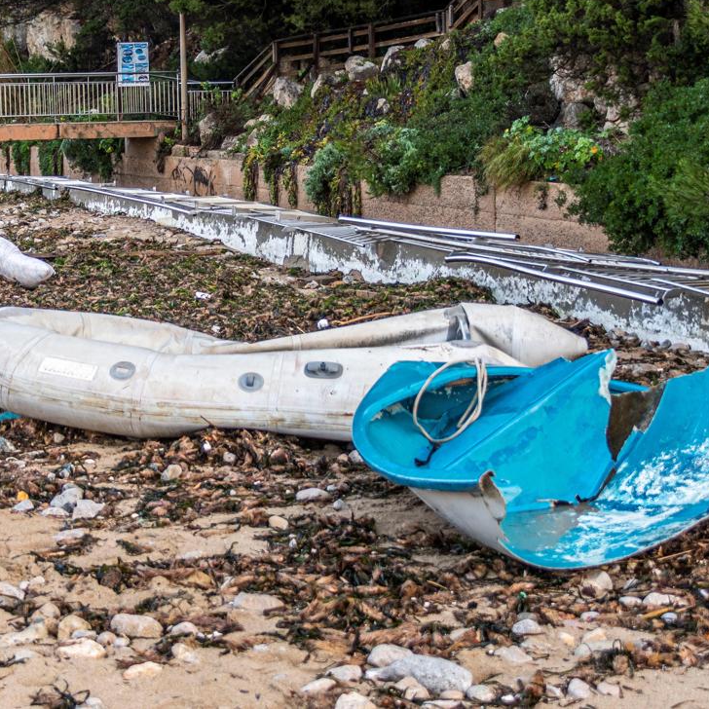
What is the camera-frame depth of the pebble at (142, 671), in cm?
353.5
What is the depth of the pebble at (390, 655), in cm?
358.6
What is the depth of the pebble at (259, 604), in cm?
409.0
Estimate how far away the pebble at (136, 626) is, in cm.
386.3
